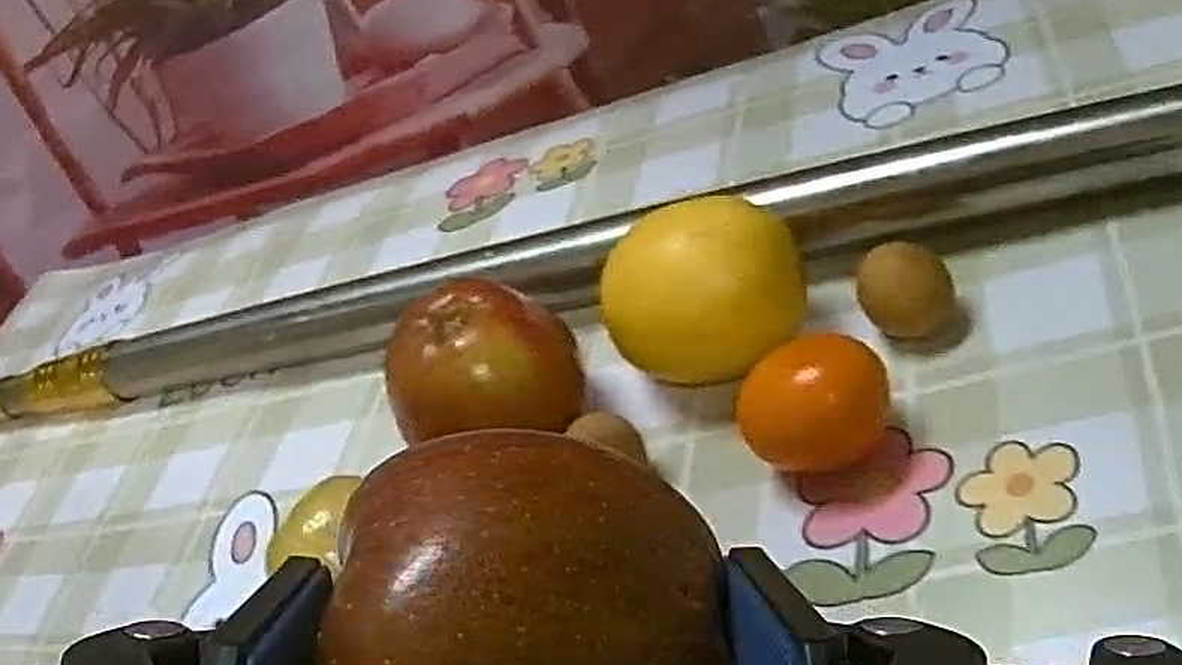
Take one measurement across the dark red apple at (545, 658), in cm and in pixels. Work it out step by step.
Physical span: about 4.3 cm
Edge pixels: (315, 658), (731, 658)
Apparent span = 731 - 315 = 416 px
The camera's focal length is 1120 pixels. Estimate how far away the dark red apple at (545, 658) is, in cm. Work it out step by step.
Distance = focal length * physical span / apparent span = 1120 * 4.3 / 416 = 11.6 cm
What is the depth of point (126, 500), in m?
0.446
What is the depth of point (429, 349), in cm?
32.4
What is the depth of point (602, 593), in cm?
11.0
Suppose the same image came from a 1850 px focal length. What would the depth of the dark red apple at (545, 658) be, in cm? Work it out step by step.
Distance = focal length * physical span / apparent span = 1850 * 4.3 / 416 = 19.1 cm
